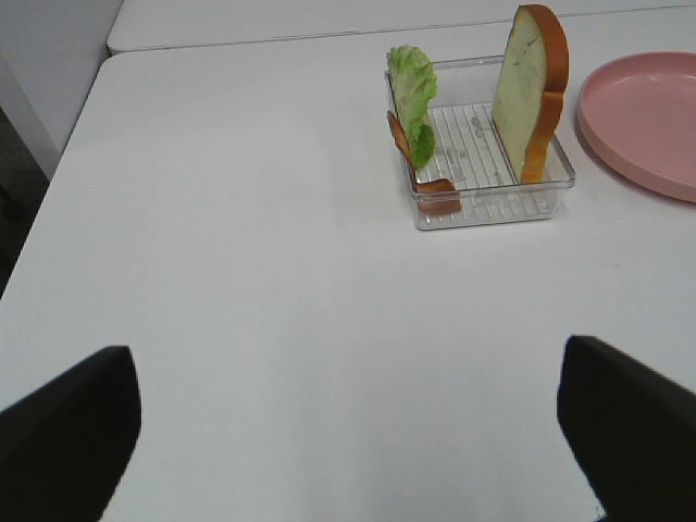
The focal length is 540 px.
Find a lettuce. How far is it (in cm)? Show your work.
Location: (414, 81)
Endpoints: (407, 46), (427, 162)
Size in pixels = sqrt((427 - 407)^2 + (162 - 46)^2) = 118 px
Real size: about 10.7 cm
Distance = focal length * real size / size in pixels = 540 * 10.7 / 118 = 49.0 cm
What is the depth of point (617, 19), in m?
0.679
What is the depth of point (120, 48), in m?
0.689
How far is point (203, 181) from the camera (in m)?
0.522
